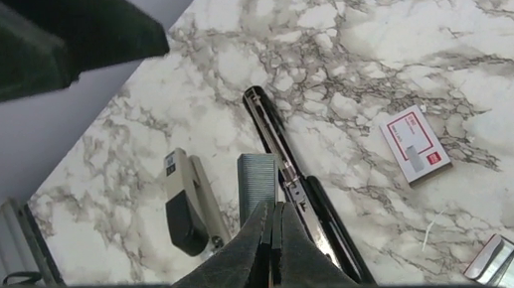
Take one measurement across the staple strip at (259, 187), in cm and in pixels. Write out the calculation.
Actual span ≈ 1.5 cm
Edge pixels: (237, 189), (277, 187)
Apparent span = sqrt((277 - 237)^2 + (189 - 187)^2) = 40 px
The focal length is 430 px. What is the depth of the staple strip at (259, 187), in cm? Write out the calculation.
Distance from the camera = focal length * actual span / apparent span = 430 * 1.5 / 40 = 16.1 cm
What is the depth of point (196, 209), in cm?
42.3
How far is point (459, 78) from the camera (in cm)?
39.5
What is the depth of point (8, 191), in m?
0.683
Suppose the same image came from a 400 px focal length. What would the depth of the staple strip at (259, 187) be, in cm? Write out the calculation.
Distance from the camera = focal length * actual span / apparent span = 400 * 1.5 / 40 = 15.0 cm
